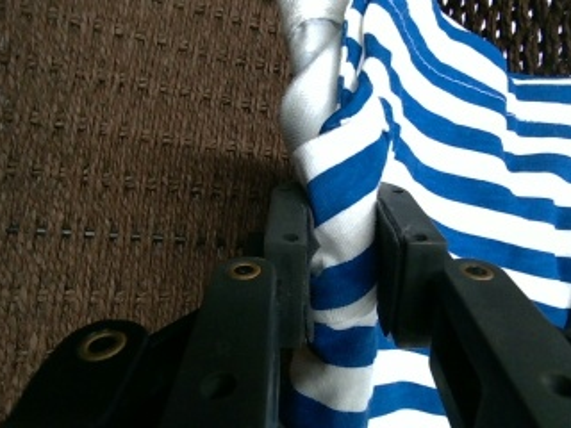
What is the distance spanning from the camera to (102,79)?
0.661 feet

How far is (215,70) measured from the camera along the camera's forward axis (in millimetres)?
222

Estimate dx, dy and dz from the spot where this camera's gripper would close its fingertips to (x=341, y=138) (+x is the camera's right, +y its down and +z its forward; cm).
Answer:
(-0.4, -2.1, -1.6)

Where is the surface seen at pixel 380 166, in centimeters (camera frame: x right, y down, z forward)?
(2.4, -1.2, 9.8)

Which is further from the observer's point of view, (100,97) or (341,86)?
(100,97)

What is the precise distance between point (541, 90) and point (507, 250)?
0.244 ft

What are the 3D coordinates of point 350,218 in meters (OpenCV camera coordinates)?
(0.016, 0.001, 0.093)

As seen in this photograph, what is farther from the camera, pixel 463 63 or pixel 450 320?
pixel 463 63

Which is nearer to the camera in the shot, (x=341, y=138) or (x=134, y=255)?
(x=341, y=138)

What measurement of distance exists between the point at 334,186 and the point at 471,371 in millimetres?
50

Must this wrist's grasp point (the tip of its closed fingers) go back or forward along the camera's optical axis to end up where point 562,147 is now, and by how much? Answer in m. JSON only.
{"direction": "forward", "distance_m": 0.030}

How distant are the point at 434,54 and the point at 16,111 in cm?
18.5

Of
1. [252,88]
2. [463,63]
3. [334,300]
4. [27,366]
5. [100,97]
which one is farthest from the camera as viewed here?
[252,88]

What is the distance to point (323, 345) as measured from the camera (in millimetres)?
90

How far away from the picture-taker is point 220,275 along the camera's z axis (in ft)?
0.240

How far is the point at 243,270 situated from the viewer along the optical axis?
0.250 ft

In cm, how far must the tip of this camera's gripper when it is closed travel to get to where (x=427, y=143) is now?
4.2

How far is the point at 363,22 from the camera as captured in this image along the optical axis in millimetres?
107

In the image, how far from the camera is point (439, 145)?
5.01 inches

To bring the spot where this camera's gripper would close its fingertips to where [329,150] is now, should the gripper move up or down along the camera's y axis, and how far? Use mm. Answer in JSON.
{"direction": "up", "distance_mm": 17}

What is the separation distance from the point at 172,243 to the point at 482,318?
16.9cm

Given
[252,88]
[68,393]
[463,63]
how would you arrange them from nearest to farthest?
[68,393]
[463,63]
[252,88]

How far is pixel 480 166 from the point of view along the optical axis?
128mm

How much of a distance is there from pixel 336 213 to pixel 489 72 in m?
0.099

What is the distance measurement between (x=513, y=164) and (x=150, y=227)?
167 millimetres

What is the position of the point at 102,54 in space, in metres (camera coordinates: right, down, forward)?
(-0.093, -0.081, 0.203)

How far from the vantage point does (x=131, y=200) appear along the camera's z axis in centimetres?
20.0
